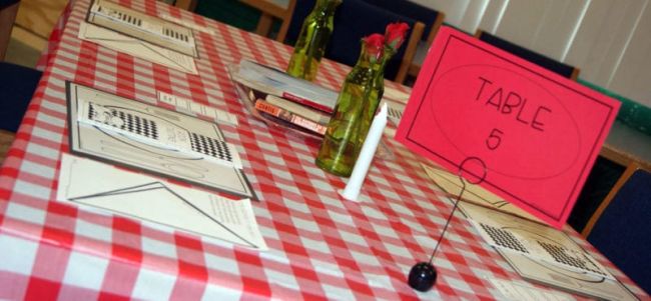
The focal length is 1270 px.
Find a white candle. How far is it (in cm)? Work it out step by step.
Location: (366, 156)
Edges: (348, 199), (386, 104)
Apparent size = sqrt((386 - 348)**2 + (199 - 104)**2) = 102 px
Physical size ~ 13.9 cm
Distance = focal length * physical size / apparent size = 1270 * 13.9 / 102 = 173.1 cm
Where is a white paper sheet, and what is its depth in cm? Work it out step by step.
Location: (157, 201)
Edges: (59, 175), (263, 239)
Apparent size = sqrt((263 - 59)**2 + (239 - 175)**2) = 214 px
Physical size ~ 24.5 cm
Distance = focal length * physical size / apparent size = 1270 * 24.5 / 214 = 145.4 cm
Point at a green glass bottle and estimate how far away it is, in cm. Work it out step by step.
Location: (352, 116)
Edges: (332, 172), (372, 57)
Apparent size = sqrt((372 - 332)**2 + (172 - 57)**2) = 122 px
Physical size ~ 17.6 cm
Distance = focal length * physical size / apparent size = 1270 * 17.6 / 122 = 183.2 cm
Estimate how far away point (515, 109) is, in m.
1.604
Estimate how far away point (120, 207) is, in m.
1.400
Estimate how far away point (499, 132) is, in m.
1.619
